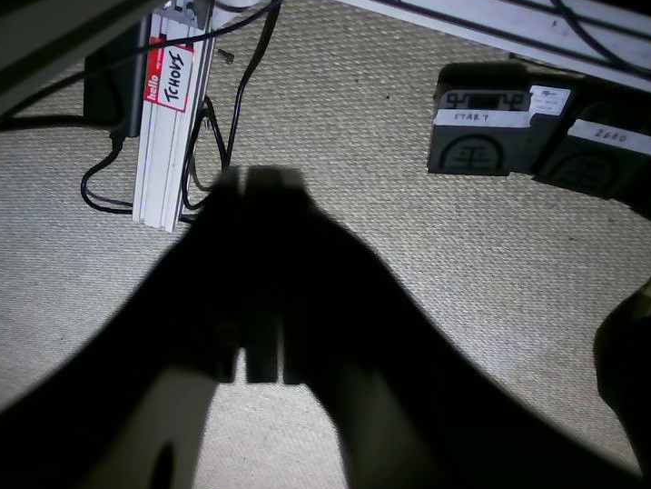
the spot at pixel (636, 296) depth	27.9 inches
the aluminium table leg observed depth	21.1 inches
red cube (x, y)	not visible
